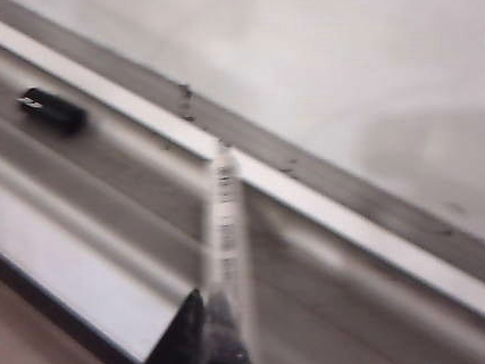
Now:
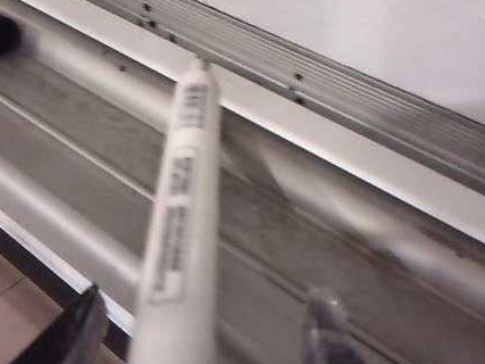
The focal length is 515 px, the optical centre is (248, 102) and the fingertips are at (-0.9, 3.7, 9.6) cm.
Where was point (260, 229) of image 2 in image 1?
[269, 264]
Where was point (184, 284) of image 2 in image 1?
[242, 303]
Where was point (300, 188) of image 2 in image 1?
[294, 235]
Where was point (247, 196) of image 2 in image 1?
[259, 241]
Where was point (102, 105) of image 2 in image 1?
[153, 175]
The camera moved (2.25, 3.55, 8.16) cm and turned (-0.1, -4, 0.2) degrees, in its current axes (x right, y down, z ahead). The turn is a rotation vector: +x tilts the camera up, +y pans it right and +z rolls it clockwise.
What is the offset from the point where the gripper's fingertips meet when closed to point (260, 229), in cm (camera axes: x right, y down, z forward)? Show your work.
Match in image 1: (269, 264)
Lens distortion: small
Corrected for the turn = (269, 264) rotated by (0.1, 4, -0.2) degrees = (306, 264)
Disparity in x = 306 - 260 = 46 px
Pixels from centre = 306 - 248 = 58 px
Depth = (focal length * move right - pixels from centre * move ahead) / disparity = (515 * 2.25 - 58 * 8.16) / 46 = (1158.75 - 473.28) / 46 = 685.47 / 46 = 14.9 cm
Right of the camera = (x - centre x) * depth / focal length = (260 - 248) * 14.9 / 515 = 0.3 cm
Down from the camera = (y - centre y) * depth / focal length = (229 - 102) * 14.9 / 515 = 3.7 cm
From the fingertips = (right, down, depth) - fingertips = (0.3, 3.7, 14.9) - (-0.9, 3.7, 9.6) = (1.2, 0.0, 5.3) cm
Between the fingers? no
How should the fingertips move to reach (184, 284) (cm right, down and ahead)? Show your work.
Match in image 1: (242, 303)
Lens distortion: small
Corrected for the turn = (242, 303) rotated by (0.1, 4, -0.2) degrees = (279, 302)
Disparity in x = 279 - 184 = 95 px
Pixels from centre = 279 - 248 = 31 px
Depth = (focal length * move right - pixels from centre * move ahead) / disparity = (515 * 2.25 - 31 * 8.16) / 95 = (1158.75 - 252.96) / 95 = 905.79 / 95 = 9.5 cm
Right of the camera = (x - centre x) * depth / focal length = (184 - 248) * 9.5 / 515 = -1.2 cm
Down from the camera = (y - centre y) * depth / focal length = (284 - 102) * 9.5 / 515 = 3.4 cm
From the fingertips = (right, down, depth) - fingertips = (-1.2, 3.4, 9.5) - (-0.9, 3.7, 9.6) = (-0.3, -0.3, -0.1) cm
Between the fingers? yes
